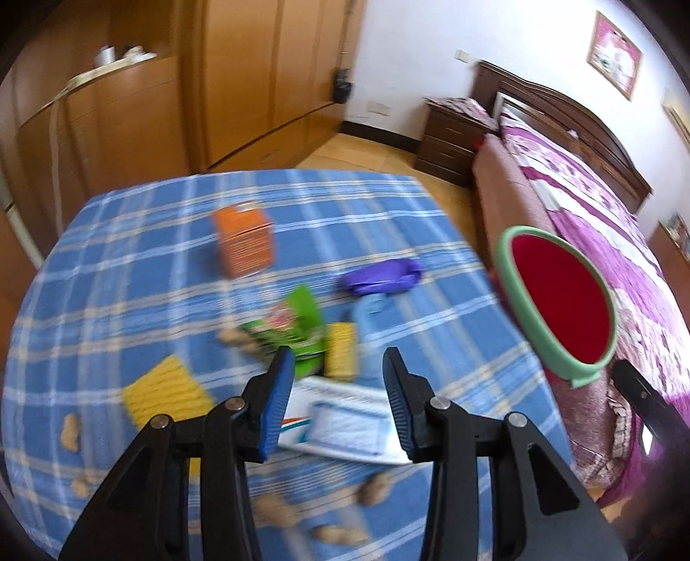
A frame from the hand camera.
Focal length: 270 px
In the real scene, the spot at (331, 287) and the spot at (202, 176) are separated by 270 millimeters, point to point.
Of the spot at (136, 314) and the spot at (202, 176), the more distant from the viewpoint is the spot at (202, 176).
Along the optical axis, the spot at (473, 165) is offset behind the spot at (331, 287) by 1250 millimeters.
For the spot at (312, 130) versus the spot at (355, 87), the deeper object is the spot at (355, 87).
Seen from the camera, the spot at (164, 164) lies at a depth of 608 millimeters.
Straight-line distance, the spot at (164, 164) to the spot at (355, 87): 1728 millimeters.
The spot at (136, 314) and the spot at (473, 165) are 1880 millimeters apart.
